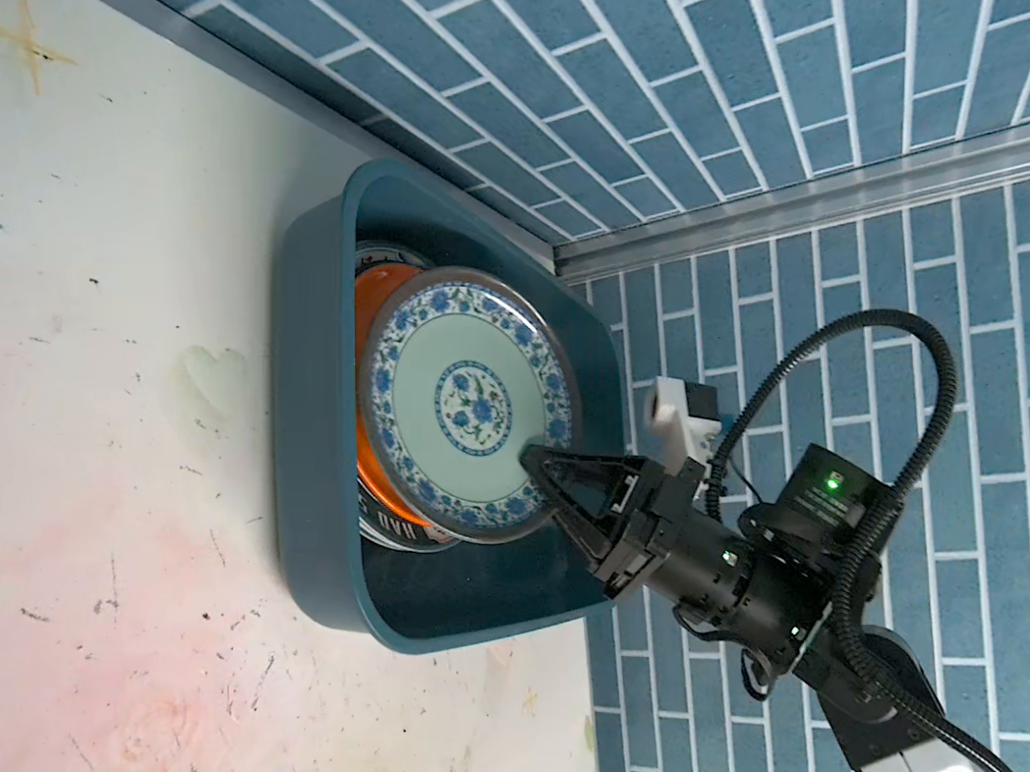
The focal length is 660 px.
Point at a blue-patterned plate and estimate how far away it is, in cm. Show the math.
Pixel: (464, 372)
Opposite edges: (423, 514), (508, 287)
Span in pixels = sqrt((508 - 423)^2 + (514 - 287)^2) = 242 px
Physical span ≈ 15.2 cm
Distance = focal length * physical span / span in pixels = 660 * 15.2 / 242 = 41.5 cm
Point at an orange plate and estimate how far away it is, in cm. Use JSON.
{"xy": [378, 282], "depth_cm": 37.5}
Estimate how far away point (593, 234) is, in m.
0.696
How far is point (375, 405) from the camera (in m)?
0.353
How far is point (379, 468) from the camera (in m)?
0.356
